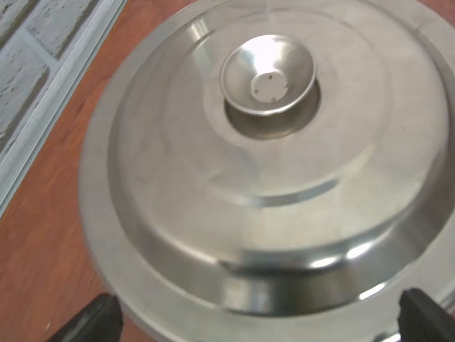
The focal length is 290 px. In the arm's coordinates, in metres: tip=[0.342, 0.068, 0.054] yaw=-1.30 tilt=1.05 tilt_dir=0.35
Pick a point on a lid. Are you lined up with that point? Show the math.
Lid: pixel (302, 155)
Spot straight below the gripper: (272, 307)
Gap right in the image ≈ 0.017 m
Gap up in the image ≈ 0.061 m
Image right, in the arm's axes = (cos(yaw), sin(yaw)) = (cos(-1.30), sin(-1.30)) = (0.267, -0.964)
Image up, in the arm's axes = (-sin(yaw), cos(yaw)) = (0.964, 0.267)
Move = gap right * image right + gap up * image up = 0.017 * (0.267, -0.964) + 0.061 * (0.964, 0.267) = (0.063, 0.000) m
New position = tip + move = (0.342, 0.068) + (0.063, 0.000) = (0.405, 0.068) m
Length of the move = sqrt(0.063^2 + 0.000^2) = 0.063 m
Lined up (within 0.02 m)? 0.063 >= 0.02, so no
